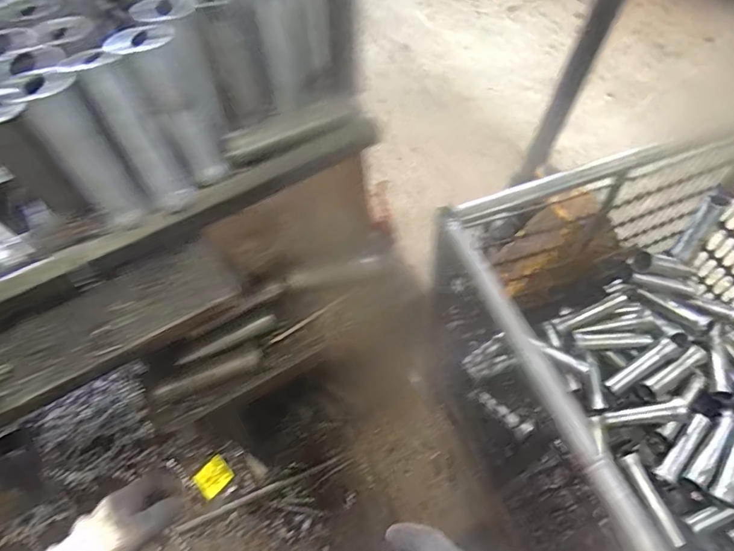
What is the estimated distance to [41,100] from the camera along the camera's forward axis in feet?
1.377

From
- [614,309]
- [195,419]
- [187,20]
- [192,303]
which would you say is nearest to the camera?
[187,20]

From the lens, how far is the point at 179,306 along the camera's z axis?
0.615 metres

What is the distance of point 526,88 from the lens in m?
1.934

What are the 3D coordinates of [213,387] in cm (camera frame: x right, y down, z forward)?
(-26.5, 19.4, 78.5)

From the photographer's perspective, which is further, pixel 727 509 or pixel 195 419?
pixel 727 509

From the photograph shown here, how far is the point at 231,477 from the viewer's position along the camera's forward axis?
1.198 meters

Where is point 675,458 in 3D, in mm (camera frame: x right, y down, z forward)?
(687, 407, 1015)

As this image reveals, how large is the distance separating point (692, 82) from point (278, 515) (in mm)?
2225

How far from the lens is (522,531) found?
99.8 centimetres

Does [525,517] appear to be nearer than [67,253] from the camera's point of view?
No

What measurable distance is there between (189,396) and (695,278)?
122.9 centimetres

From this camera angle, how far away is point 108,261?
59.1 centimetres

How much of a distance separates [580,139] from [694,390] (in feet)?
3.423

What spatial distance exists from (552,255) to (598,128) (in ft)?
3.618

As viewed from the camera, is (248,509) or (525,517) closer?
(525,517)

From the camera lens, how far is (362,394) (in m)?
1.233

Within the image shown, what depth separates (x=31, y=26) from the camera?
0.495 m

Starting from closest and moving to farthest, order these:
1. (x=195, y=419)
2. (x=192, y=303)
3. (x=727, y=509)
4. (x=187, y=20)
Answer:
1. (x=187, y=20)
2. (x=192, y=303)
3. (x=195, y=419)
4. (x=727, y=509)

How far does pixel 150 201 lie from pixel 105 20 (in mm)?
199

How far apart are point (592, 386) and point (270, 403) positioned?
2.669ft

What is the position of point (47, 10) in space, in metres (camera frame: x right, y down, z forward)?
(-0.358, -0.297, 0.512)

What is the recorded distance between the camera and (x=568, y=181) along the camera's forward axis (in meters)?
0.840
